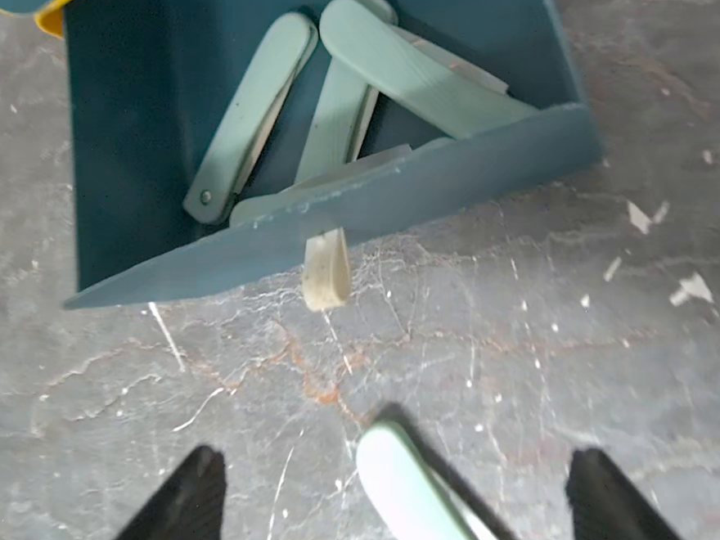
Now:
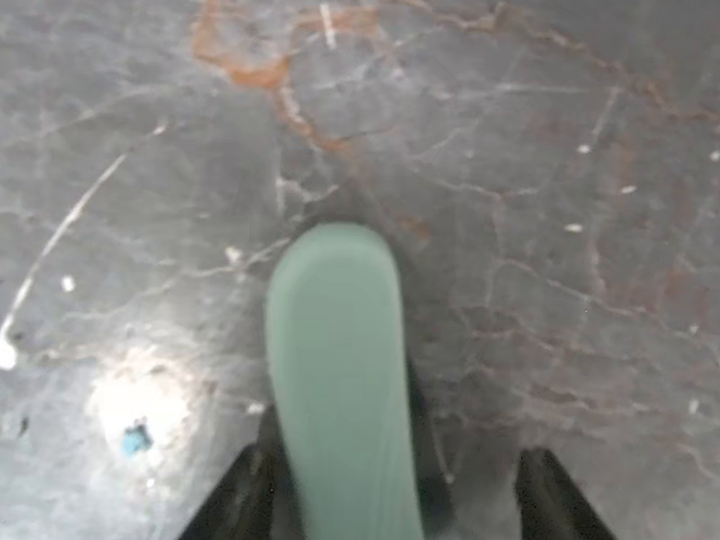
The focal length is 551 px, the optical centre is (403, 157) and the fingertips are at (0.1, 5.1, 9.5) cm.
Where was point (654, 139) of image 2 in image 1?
[501, 367]
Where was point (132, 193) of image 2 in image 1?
[298, 464]
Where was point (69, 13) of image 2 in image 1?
[266, 394]
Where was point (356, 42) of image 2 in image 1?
[359, 368]
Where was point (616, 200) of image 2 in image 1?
[494, 407]
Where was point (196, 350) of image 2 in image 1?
[336, 537]
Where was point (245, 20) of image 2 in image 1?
[319, 374]
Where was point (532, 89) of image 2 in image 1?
[435, 362]
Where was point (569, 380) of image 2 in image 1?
[507, 521]
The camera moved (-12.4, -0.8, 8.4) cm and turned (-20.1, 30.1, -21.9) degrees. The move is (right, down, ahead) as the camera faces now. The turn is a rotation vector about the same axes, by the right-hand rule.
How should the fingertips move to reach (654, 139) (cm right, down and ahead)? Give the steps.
Match in image 1: (501, 367)
Lens distortion: small
Corrected for the turn = (501, 367) rotated by (20.1, -30.1, 21.9) degrees = (159, 136)
Shift in x = 159 - 654 = -495 px
Pixels from centre = 159 - 403 = -244 px
Depth = (focal length · move right - pixels from centre · move ahead) / shift = (551 · (-12.4) - (-244) · 8.4) / (-495) = (-6832.4 - (-2049.6)) / (-495) = -4782.8 / (-495) = 9.7 cm
Right of the camera = (x - centre x) · depth / focal length = (654 - 403) · 9.7 / 551 = 4.4 cm
Down from the camera = (y - centre y) · depth / focal length = (139 - 157) · 9.7 / 551 = -0.3 cm
From the fingertips = (right, down, depth) - fingertips = (4.4, -0.3, 9.7) - (0.1, 5.1, 9.5) = (4.3, -5.4, 0.2) cm
Would the fingertips close on that exact spot? no
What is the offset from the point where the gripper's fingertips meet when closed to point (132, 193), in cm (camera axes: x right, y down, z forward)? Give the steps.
Match in image 1: (298, 464)
Lens distortion: small
Corrected for the turn = (298, 464) rotated by (20.1, -30.1, 21.9) degrees = (-134, 170)
Shift in x = -134 - 132 = -266 px
Pixels from centre = -134 - 403 = -537 px
Depth = (focal length · move right - pixels from centre · move ahead) / shift = (551 · (-12.4) - (-537) · 8.4) / (-266) = (-6832.4 - (-4510.8)) / (-266) = -2321.6 / (-266) = 8.7 cm
Right of the camera = (x - centre x) · depth / focal length = (132 - 403) · 8.7 / 551 = -4.3 cm
Down from the camera = (y - centre y) · depth / focal length = (193 - 157) · 8.7 / 551 = 0.6 cm
From the fingertips = (right, down, depth) - fingertips = (-4.3, 0.6, 8.7) - (0.1, 5.1, 9.5) = (-4.4, -4.5, -0.8) cm
Would the fingertips close on that exact spot? no
